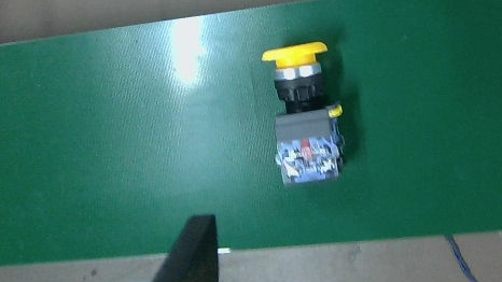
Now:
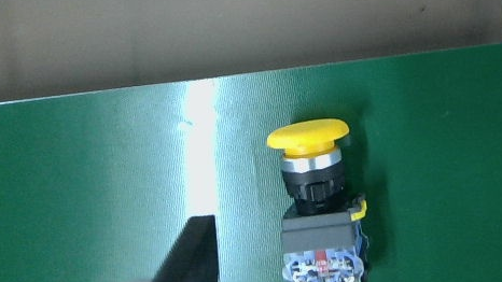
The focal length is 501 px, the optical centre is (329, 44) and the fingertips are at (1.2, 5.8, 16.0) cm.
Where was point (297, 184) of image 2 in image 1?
[287, 88]
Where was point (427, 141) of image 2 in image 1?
[392, 59]
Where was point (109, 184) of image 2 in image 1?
[132, 102]
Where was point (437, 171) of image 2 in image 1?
[400, 83]
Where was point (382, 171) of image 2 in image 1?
[355, 84]
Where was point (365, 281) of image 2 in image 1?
[341, 168]
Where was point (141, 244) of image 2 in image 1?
[158, 148]
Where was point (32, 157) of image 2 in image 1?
[67, 82]
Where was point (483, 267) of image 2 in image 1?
[437, 157]
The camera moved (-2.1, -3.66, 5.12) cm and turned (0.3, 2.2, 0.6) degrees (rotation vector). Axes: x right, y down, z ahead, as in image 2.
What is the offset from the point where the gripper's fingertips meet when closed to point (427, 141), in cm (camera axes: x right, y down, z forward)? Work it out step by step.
Match in image 1: (392, 59)
Lens distortion: small
Corrected for the turn = (392, 59) rotated by (-0.3, -2.2, -0.6) degrees = (373, 61)
Shift in y = 61 - 141 = -80 px
Pixels from centre = 61 - 44 = 17 px
Depth = (focal length * move down - pixels from centre * move ahead) / shift = (501 * (-3.66) - 17 * 5.12) / (-80) = (-1833.66 - 87.04) / (-80) = -1920.7 / (-80) = 24.0 cm
Right of the camera = (x - centre x) * depth / focal length = (427 - 329) * 24.0 / 501 = 4.7 cm
Down from the camera = (y - centre y) * depth / focal length = (141 - 44) * 24.0 / 501 = 4.6 cm
From the fingertips = (right, down, depth) - fingertips = (4.7, 4.6, 24.0) - (1.2, 5.8, 16.0) = (3.5, -1.2, 8.0) cm
Between the fingers? no
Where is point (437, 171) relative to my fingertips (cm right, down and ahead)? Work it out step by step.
Match in image 1: (400, 83)
Lens distortion: small
Corrected for the turn = (400, 83) rotated by (-0.3, -2.2, -0.6) degrees = (381, 85)
Shift in y = 85 - 171 = -86 px
Pixels from centre = 85 - 44 = 41 px
Depth = (focal length * move down - pixels from centre * move ahead) / shift = (501 * (-3.66) - 41 * 5.12) / (-86) = (-1833.66 - 209.92) / (-86) = -2043.58 / (-86) = 23.8 cm
Right of the camera = (x - centre x) * depth / focal length = (437 - 329) * 23.8 / 501 = 5.1 cm
Down from the camera = (y - centre y) * depth / focal length = (171 - 44) * 23.8 / 501 = 6.0 cm
From the fingertips = (right, down, depth) - fingertips = (5.1, 6.0, 23.8) - (1.2, 5.8, 16.0) = (3.9, 0.2, 7.8) cm
Between the fingers? no
